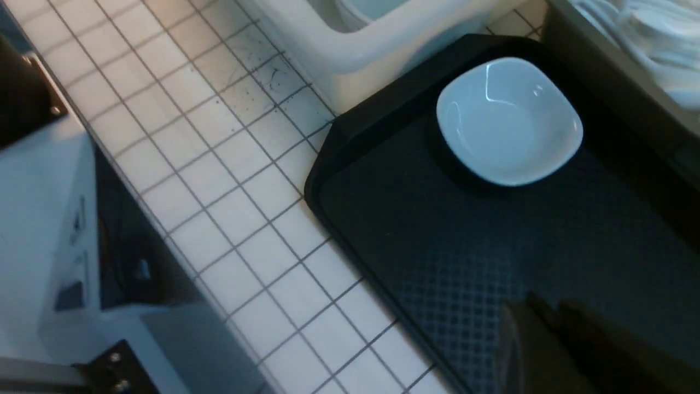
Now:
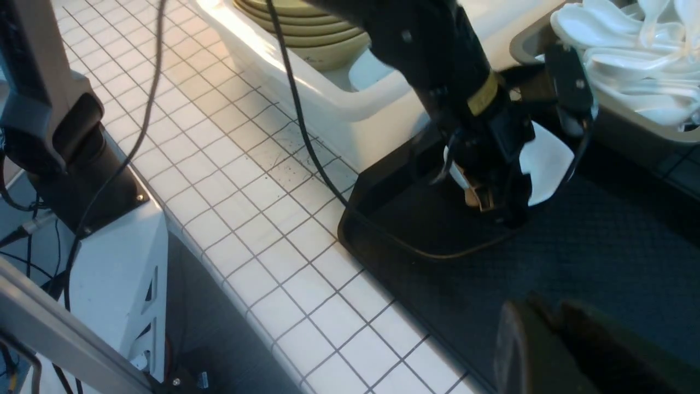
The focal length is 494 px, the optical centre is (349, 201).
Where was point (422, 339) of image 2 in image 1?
[391, 323]
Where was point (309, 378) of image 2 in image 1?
[267, 361]
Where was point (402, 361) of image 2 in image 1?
[369, 346]
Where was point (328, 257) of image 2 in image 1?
[291, 217]
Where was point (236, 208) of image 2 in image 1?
[180, 140]
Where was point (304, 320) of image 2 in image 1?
[262, 293]
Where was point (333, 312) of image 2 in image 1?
[295, 286]
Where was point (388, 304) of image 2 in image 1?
[357, 281]
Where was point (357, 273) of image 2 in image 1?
[324, 241]
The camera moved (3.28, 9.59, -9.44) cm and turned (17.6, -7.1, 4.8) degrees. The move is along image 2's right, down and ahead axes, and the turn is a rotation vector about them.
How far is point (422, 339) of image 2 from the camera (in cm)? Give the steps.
Same point in image 1: (391, 323)
Lens distortion: small
With the camera's turn undone = (391, 323) rotated by (-17.6, 7.1, -4.8) degrees = (483, 501)
Parallax in y = 501 − 339 = 162 px
Pixels from centre = 501 − 201 = 300 px
Depth = (focal length × move down − pixels from centre × move ahead) / parallax = (494 × 9.59 − 300 × (-9.44)) / 162 = (4737.46 − (-2832)) / 162 = 7569.46 / 162 = 46.7 cm
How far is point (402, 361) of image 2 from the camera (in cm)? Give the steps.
Same point in image 1: (369, 346)
Lens distortion: small
With the camera's turn undone = (369, 346) rotated by (-17.6, 7.1, -4.8) degrees = (461, 532)
Parallax in y = 532 − 361 = 171 px
Pixels from centre = 532 − 201 = 331 px
Depth = (focal length × move down − pixels from centre × move ahead) / parallax = (494 × 9.59 − 331 × (-9.44)) / 171 = (4737.46 − (-3124.64)) / 171 = 7862.1 / 171 = 46.0 cm
